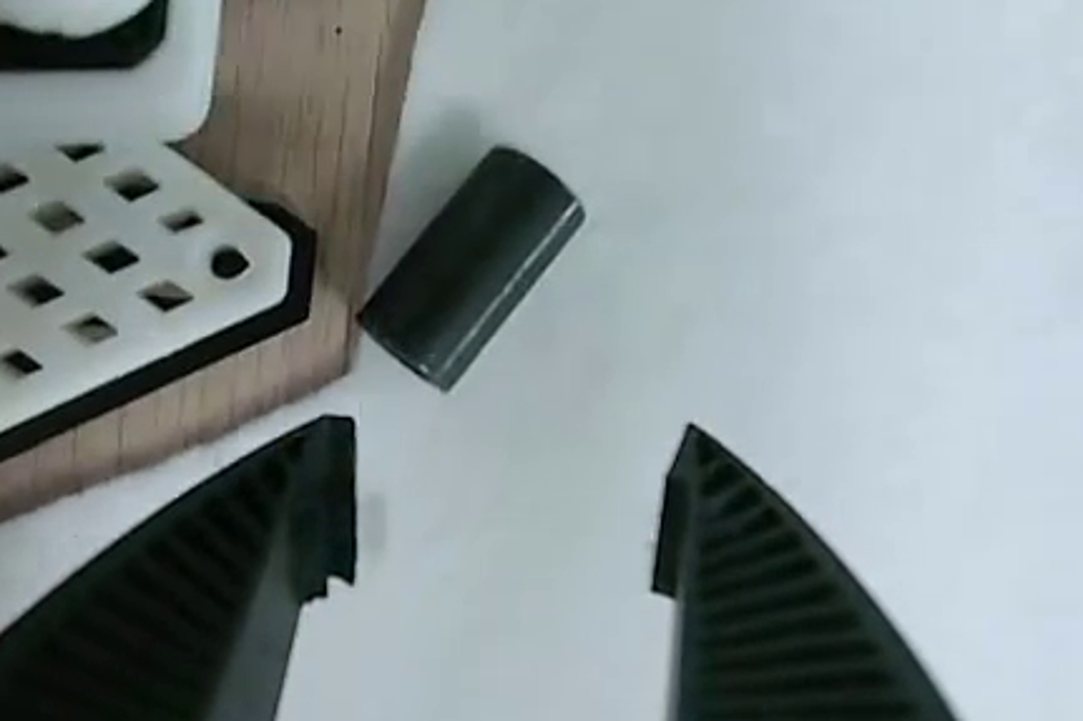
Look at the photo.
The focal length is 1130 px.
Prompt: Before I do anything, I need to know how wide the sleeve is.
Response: 0.018m

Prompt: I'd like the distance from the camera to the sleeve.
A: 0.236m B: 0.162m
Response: B

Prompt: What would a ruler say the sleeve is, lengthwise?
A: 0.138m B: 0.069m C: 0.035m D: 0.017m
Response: C

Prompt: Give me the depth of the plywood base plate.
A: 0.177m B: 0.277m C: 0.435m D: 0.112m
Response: A

